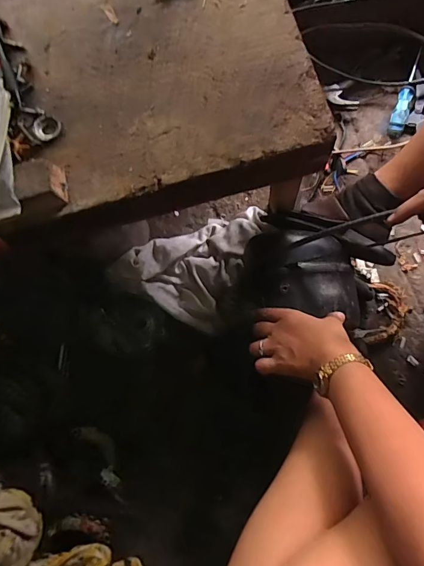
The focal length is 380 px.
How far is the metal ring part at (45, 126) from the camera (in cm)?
41.9
